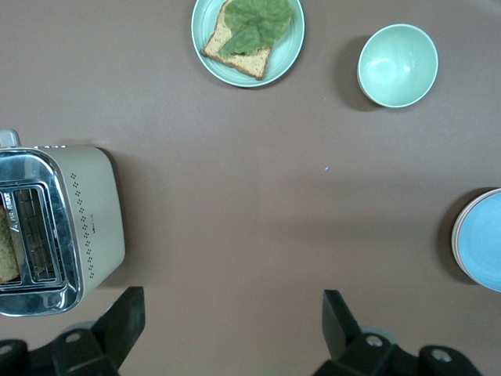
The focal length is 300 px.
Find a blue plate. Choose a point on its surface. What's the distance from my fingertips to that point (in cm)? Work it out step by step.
Where the fingertips would meet: pixel (233, 306), depth ≈ 16.4 cm
Blue plate: pixel (482, 238), depth ≈ 58.7 cm
Forward = object depth − fingertip depth = 58.7 − 16.4 = 42.3 cm
Right of the fingertips ≈ 45.9 cm
Down from the fingertips ≈ 3.0 cm
Total distance = √(forward² + right² + down²) = √(42.3² + 45.9² + 3.0²) = 62.5 cm
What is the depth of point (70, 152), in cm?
48.5
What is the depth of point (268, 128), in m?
0.578
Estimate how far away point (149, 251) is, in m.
0.618
